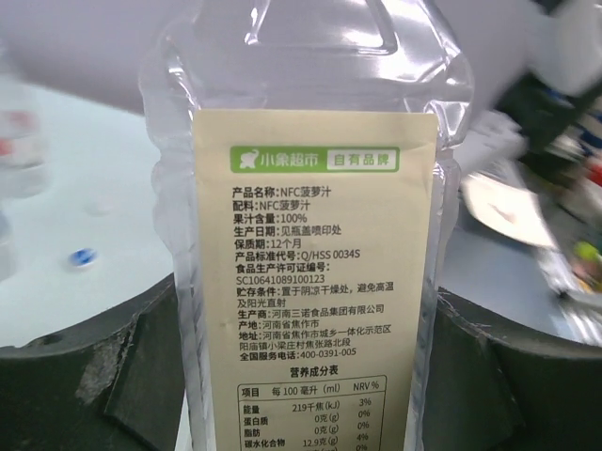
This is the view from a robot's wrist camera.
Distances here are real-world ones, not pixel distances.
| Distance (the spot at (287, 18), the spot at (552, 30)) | 38.0 centimeters. |
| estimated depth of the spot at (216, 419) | 9.5 centimeters. |
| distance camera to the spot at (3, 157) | 46.6 centimeters. |
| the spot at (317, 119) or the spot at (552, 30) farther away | The spot at (552, 30). |
